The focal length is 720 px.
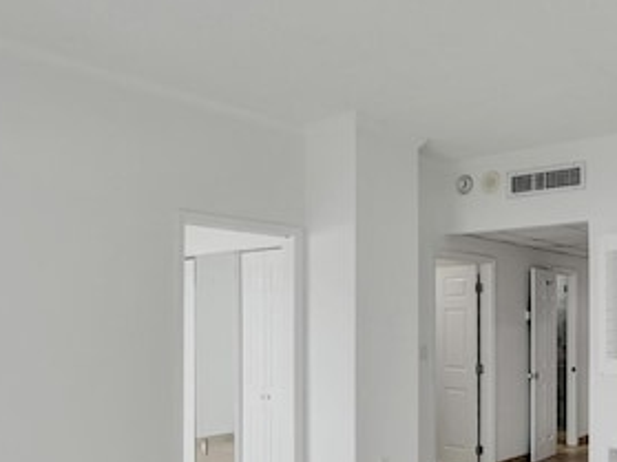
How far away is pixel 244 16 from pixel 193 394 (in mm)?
3467

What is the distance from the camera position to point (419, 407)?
5.57 metres

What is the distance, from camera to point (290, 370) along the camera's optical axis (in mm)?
5073

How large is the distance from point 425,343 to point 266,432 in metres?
1.62

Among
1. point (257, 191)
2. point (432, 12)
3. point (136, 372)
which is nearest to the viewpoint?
point (432, 12)

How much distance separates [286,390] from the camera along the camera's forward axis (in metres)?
5.12

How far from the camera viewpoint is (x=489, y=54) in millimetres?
3839

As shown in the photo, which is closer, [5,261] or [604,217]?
[5,261]

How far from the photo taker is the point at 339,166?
507 centimetres

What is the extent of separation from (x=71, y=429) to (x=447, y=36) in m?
2.81

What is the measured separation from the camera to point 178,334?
4372 millimetres

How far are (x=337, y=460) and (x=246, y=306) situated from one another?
1462 millimetres

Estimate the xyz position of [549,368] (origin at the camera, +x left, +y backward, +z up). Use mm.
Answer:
(-2593, -7382, -1471)

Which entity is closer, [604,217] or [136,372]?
[136,372]

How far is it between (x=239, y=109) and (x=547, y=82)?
1.93 metres

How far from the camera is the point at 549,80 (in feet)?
13.8

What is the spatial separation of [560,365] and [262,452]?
4.45m

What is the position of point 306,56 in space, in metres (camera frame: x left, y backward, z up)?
(0.00, -3.95, 0.90)

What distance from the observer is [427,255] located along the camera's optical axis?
6.11 meters

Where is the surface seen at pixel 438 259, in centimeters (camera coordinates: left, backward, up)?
(-123, -662, -28)

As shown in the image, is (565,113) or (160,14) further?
(565,113)

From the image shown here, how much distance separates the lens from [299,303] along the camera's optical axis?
5.11 meters

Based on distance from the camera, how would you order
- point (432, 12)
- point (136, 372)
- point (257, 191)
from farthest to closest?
point (257, 191) → point (136, 372) → point (432, 12)
